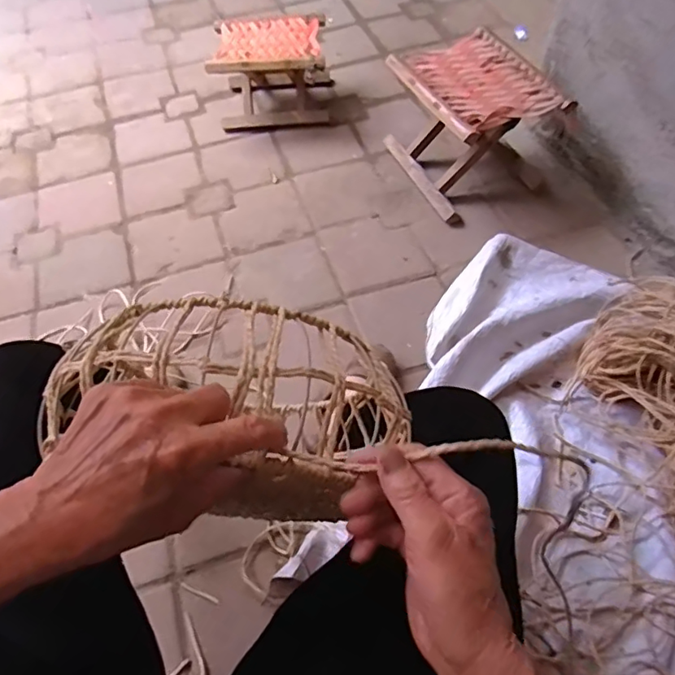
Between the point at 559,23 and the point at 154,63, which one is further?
the point at 154,63

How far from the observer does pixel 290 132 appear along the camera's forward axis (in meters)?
1.446

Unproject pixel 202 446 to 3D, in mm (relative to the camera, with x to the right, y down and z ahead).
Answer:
(-71, 58, 287)

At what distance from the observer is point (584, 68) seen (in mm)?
1170

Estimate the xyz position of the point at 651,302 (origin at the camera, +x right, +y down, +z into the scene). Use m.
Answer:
(0.562, -0.062, 0.973)

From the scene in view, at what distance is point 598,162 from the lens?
1.241 m

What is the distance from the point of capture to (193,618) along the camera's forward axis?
80.3 cm

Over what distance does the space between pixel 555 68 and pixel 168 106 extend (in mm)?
1043

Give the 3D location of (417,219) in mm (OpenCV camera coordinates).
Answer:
(185, -273, 1251)

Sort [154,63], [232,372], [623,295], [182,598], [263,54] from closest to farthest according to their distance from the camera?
[232,372] → [182,598] → [623,295] → [263,54] → [154,63]

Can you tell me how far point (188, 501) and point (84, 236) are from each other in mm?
1132

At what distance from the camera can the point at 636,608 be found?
2.600ft

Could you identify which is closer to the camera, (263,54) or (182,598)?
(182,598)

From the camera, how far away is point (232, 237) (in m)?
1.230

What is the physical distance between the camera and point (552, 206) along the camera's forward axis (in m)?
1.275

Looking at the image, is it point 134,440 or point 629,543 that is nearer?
point 134,440

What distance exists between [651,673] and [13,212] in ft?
5.062

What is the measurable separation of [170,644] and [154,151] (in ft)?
3.780

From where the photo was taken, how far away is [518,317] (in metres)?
1.003

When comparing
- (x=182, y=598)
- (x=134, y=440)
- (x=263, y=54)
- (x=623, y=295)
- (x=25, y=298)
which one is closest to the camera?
(x=134, y=440)

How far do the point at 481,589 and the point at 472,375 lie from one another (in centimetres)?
71.3

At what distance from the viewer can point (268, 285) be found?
3.772 feet

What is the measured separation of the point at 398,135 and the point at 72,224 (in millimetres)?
865
